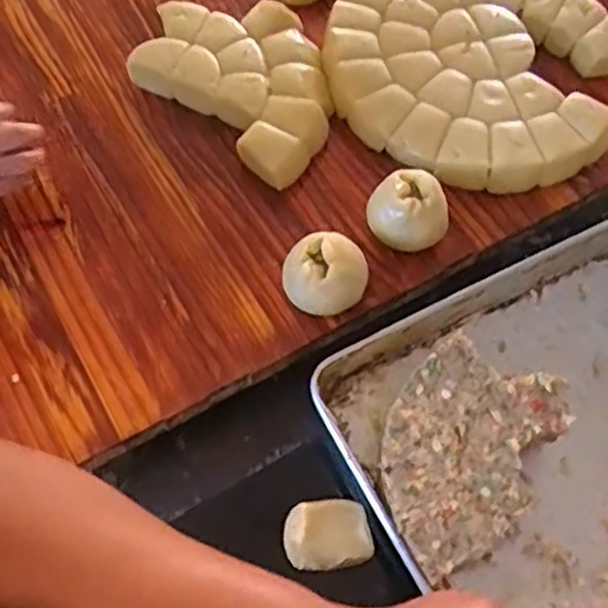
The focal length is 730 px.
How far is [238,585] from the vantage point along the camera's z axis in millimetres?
290

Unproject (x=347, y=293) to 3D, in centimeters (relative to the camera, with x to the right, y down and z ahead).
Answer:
(3.9, -1.0, 65.6)

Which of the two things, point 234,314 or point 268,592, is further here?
point 234,314

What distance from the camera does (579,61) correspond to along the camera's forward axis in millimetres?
816

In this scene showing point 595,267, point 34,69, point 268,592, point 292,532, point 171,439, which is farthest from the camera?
point 34,69

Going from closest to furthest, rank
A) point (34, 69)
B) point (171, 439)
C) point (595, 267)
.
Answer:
point (171, 439), point (595, 267), point (34, 69)

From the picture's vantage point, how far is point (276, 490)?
2.126ft

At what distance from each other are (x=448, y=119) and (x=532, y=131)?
0.271 feet

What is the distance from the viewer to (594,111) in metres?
0.75

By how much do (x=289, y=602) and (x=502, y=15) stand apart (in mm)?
723

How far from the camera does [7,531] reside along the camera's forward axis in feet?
0.95

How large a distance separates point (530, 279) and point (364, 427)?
22.1 cm

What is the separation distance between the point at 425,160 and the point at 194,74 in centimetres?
26.2

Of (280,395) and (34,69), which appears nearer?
(280,395)

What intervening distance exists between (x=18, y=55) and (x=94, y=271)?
330mm

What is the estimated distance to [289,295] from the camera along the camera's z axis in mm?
660

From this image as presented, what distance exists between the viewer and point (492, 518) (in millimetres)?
565

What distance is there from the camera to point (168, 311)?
0.69m

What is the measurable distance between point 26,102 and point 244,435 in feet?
1.39

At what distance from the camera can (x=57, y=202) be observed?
735 millimetres

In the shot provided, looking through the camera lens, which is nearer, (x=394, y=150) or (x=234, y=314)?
(x=234, y=314)

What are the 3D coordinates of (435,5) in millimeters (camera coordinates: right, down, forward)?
(149, -338, 844)

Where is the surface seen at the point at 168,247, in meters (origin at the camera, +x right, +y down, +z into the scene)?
(-0.136, -0.057, 0.725)
